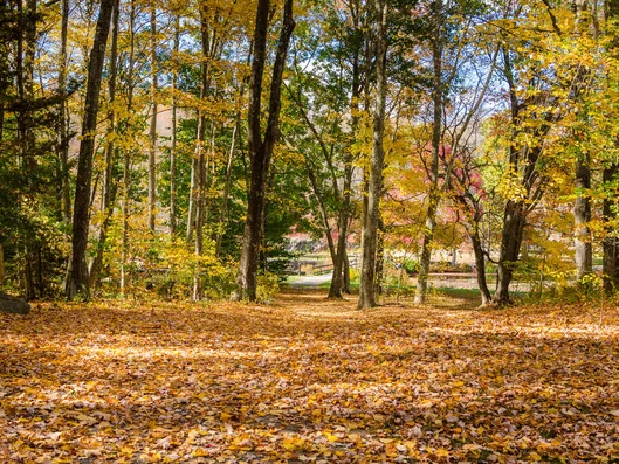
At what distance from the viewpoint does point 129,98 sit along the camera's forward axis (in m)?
14.2

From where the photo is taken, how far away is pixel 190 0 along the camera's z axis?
13.6m

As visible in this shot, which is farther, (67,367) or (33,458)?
(67,367)

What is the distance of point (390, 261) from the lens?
18.4 meters

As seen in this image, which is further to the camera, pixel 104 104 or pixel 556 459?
pixel 104 104

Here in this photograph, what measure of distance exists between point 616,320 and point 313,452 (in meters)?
6.62

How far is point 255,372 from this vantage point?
626cm

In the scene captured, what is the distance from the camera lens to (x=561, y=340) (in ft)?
23.7

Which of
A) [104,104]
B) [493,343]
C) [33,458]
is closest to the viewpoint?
[33,458]

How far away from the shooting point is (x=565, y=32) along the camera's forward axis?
9657 mm

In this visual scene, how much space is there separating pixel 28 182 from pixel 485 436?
7.71 metres

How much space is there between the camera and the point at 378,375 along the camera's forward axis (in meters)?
5.96

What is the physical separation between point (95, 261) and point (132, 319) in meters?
5.31

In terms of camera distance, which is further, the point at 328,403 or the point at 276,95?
the point at 276,95

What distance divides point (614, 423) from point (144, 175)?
2269 cm

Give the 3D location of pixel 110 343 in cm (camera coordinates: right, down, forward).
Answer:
(-274, 153, 725)

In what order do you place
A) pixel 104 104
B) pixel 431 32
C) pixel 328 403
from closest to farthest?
pixel 328 403 → pixel 104 104 → pixel 431 32

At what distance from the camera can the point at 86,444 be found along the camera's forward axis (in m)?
3.88

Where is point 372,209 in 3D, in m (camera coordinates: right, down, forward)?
(1.51, -0.53, 12.76)

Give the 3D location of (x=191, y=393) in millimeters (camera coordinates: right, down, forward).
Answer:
(-1190, 1626, 5322)

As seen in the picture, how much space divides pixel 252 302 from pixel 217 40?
8098 millimetres

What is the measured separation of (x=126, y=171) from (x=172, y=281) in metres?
3.82

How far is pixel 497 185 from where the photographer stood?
39.0 feet
